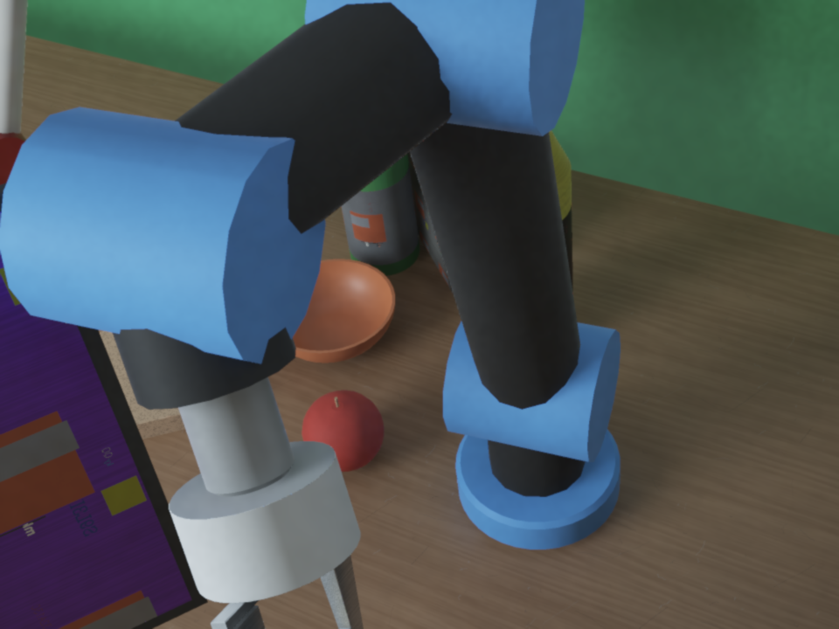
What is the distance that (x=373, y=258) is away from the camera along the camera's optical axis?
120.2 centimetres

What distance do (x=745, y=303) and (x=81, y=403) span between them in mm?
680

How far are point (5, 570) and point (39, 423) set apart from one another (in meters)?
0.11

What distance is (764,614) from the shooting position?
92.0 centimetres

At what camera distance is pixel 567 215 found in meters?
1.03

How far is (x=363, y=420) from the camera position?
1.02m

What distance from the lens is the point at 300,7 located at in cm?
157.4

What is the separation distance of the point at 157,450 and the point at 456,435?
0.26 m

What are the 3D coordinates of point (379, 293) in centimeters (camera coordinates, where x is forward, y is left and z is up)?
(116.9, 3.7, 1.9)

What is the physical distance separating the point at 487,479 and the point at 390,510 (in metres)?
0.09

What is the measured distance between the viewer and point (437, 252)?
1.20 meters

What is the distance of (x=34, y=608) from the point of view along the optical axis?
0.75 meters

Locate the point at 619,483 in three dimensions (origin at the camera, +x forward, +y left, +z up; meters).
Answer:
(0.996, -0.160, -0.135)

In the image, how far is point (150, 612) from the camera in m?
0.80

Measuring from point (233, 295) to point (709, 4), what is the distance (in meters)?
0.92

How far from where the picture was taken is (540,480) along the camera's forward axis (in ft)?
3.14

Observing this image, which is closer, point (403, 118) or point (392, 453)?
point (403, 118)

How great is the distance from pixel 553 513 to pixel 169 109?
2.443 ft

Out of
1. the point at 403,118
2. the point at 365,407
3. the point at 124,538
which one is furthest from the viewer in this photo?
the point at 365,407

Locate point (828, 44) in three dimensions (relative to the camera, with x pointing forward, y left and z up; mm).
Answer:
(1256, -412, 272)

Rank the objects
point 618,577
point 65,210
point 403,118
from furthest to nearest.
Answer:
point 618,577
point 403,118
point 65,210

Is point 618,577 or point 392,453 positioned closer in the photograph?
point 618,577

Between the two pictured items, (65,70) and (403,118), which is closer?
(403,118)
